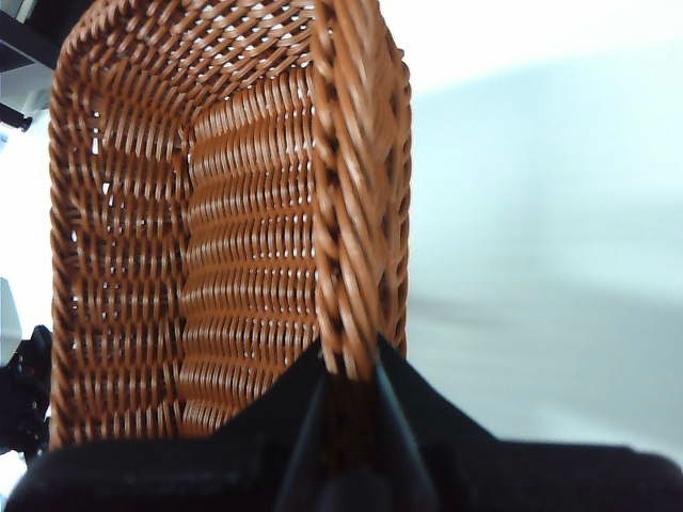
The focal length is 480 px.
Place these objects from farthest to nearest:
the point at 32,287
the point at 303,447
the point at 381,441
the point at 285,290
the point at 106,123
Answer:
the point at 32,287 > the point at 106,123 > the point at 285,290 > the point at 381,441 > the point at 303,447

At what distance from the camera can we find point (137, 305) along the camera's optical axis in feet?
0.803

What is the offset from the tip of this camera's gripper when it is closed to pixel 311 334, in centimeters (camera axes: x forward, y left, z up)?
(6.2, 1.6, -0.7)

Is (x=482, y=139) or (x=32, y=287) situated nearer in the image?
(x=482, y=139)

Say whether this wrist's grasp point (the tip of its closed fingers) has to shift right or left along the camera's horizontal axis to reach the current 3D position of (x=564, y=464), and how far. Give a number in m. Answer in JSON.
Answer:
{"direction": "right", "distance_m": 0.025}

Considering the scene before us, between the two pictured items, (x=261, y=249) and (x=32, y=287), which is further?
(x=32, y=287)

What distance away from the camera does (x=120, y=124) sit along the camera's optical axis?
24.3 centimetres

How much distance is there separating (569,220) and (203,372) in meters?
0.219

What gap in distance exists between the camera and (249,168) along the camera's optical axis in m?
0.228

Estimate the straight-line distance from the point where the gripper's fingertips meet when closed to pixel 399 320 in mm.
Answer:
17

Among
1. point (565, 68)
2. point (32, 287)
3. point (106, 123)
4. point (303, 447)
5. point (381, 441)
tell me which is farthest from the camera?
point (32, 287)

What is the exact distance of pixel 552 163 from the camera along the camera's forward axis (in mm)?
297

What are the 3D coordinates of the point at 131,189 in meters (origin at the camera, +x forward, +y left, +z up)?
(0.247, 0.112, 0.033)

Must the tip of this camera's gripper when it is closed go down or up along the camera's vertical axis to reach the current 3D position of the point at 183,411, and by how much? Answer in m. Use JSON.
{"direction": "down", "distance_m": 0.054}

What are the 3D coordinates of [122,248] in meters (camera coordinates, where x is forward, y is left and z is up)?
(0.243, 0.114, 0.003)

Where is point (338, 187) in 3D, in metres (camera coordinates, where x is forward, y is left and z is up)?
(0.114, 0.003, 0.016)

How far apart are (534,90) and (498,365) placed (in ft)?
0.598

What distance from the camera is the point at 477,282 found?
0.298 meters

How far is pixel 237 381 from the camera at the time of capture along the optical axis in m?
0.220

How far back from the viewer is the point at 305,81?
0.687ft

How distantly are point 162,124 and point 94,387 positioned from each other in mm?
135

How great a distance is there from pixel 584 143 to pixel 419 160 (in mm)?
109

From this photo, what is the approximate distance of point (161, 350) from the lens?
0.249 metres

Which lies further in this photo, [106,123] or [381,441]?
[106,123]

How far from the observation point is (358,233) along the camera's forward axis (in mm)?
111

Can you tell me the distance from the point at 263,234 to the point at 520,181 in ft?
0.573

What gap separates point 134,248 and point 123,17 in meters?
0.107
